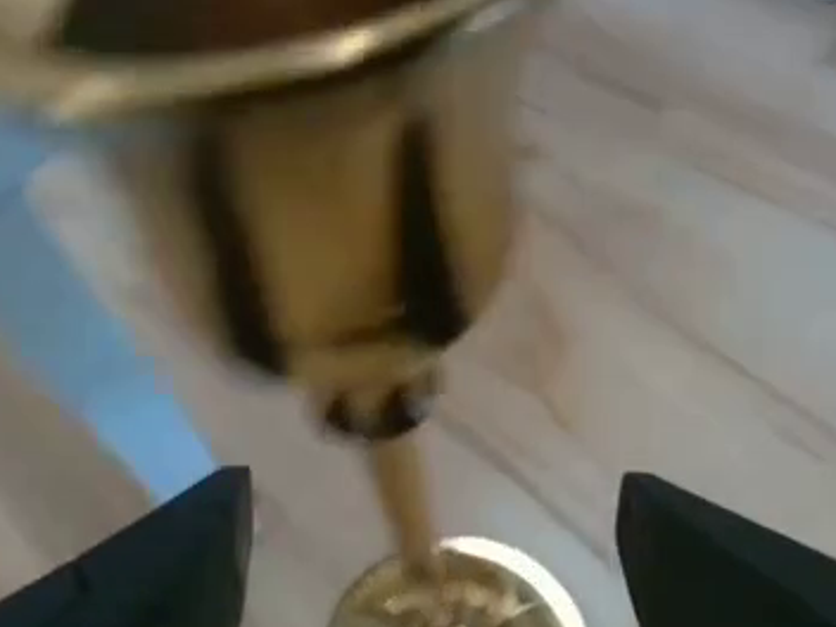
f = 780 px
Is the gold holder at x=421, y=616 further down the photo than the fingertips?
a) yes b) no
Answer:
a
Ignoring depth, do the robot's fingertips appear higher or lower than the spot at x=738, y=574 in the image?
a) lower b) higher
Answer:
b
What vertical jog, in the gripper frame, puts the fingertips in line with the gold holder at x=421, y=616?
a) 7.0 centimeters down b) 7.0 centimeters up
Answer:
a
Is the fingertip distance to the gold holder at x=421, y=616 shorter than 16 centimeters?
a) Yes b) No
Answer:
a
